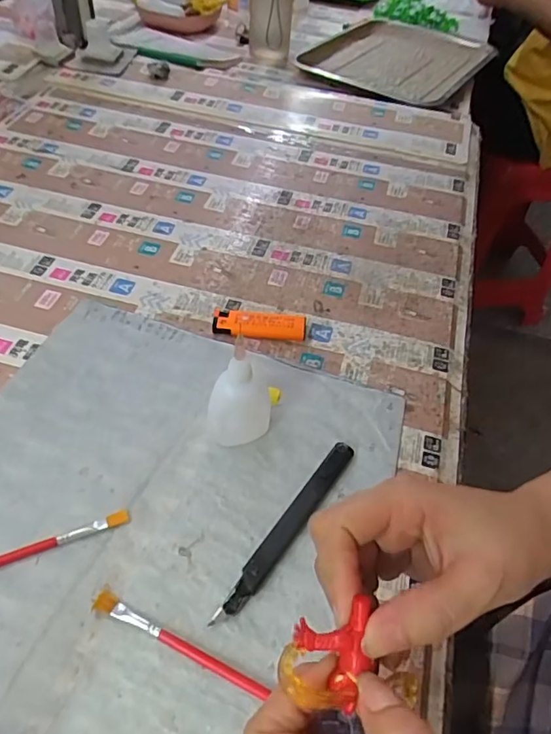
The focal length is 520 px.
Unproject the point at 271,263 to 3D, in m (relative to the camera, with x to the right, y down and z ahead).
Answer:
(-0.004, -0.103, 0.518)

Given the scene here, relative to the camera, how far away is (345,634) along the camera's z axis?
19.4 centimetres

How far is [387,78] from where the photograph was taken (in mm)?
831

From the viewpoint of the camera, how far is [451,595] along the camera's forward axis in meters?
0.193

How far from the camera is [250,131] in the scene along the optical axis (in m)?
0.671

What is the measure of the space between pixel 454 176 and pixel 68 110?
496 mm

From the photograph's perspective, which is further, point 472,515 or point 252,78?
point 252,78

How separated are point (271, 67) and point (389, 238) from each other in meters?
0.451

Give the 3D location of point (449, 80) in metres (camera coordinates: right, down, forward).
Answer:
(0.286, -0.472, 0.857)

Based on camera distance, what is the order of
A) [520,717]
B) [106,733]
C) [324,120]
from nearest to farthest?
[106,733] < [520,717] < [324,120]

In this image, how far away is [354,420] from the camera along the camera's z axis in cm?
40.2

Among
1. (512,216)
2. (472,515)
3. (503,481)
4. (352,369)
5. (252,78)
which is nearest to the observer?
(472,515)

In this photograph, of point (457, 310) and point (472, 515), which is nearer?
point (472, 515)

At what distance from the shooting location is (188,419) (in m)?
0.398

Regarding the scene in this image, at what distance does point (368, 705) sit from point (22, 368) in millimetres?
359

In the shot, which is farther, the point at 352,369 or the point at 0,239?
the point at 0,239

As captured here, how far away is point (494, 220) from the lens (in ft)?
3.977

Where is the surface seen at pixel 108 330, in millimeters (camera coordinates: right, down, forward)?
(-144, -32, 449)

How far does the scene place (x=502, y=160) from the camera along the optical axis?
113.9 centimetres

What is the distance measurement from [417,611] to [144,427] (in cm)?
25.3

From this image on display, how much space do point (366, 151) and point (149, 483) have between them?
50.2cm

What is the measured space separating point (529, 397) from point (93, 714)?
128.3cm

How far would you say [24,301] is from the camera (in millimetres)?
468
